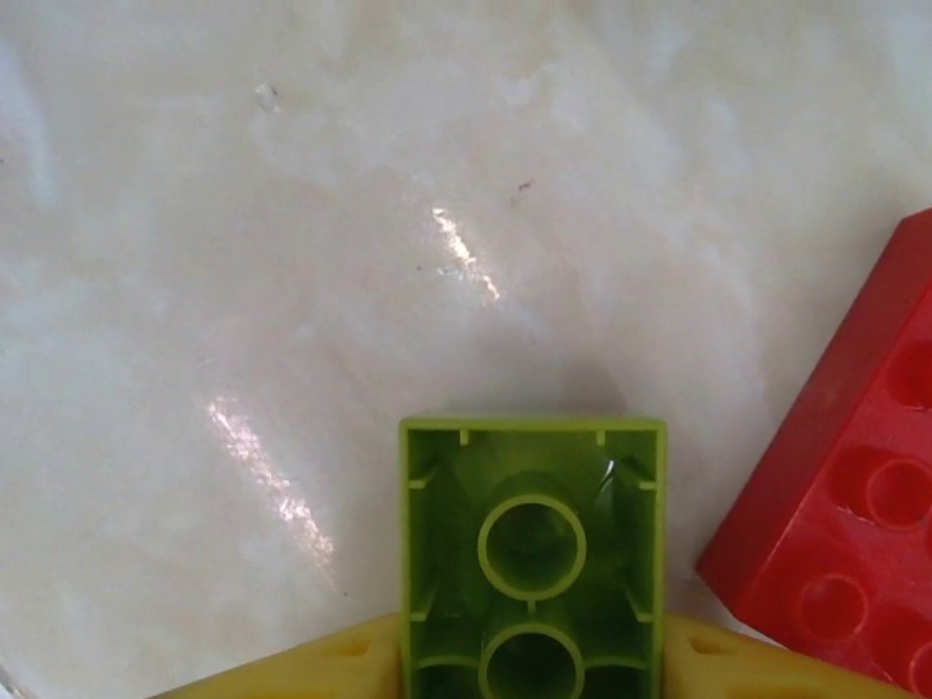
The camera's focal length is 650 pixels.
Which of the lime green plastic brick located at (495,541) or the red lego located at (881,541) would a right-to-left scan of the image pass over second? the lime green plastic brick
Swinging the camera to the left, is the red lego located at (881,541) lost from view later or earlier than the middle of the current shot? earlier
